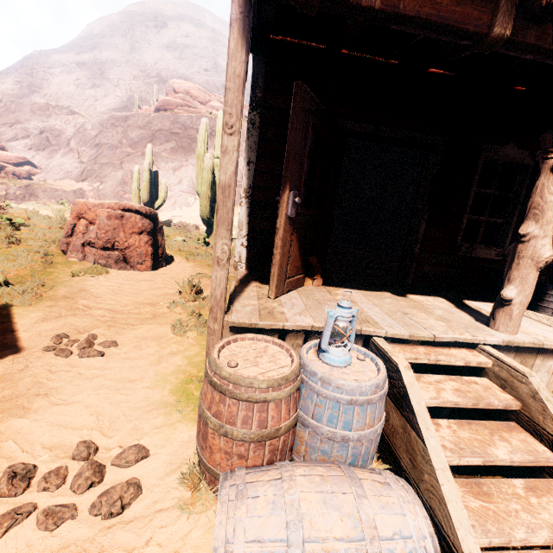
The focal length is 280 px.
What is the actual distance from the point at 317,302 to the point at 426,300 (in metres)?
1.81

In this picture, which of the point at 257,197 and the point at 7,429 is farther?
the point at 257,197

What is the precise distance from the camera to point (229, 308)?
2.81m

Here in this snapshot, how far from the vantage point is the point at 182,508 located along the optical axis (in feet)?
5.51

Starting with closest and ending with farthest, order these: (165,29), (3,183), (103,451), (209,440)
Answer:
1. (209,440)
2. (103,451)
3. (3,183)
4. (165,29)

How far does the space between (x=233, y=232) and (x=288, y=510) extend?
49.9 ft

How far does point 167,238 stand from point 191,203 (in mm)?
17337

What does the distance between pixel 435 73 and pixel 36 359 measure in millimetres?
6217

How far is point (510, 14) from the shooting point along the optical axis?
197 cm

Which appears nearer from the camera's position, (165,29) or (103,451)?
(103,451)

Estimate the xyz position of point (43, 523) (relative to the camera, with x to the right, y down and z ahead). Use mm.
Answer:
(-1285, 1362, 1526)

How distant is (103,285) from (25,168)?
4549cm

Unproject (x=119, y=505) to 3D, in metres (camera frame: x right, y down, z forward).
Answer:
(-0.94, 1.37, 1.66)

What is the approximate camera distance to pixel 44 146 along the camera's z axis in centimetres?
4644

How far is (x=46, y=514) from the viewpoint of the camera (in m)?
1.56

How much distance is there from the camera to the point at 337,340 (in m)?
1.96

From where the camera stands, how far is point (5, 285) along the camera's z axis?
15.0 feet

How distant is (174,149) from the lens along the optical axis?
1270 inches

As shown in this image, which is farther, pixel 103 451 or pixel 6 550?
pixel 103 451

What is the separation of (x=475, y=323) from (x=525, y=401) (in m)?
1.04

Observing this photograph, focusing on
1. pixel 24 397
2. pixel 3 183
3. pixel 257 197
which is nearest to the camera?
pixel 24 397

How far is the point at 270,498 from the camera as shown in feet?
4.27

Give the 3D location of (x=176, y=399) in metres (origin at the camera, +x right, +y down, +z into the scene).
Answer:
(-0.95, 1.18, 2.64)
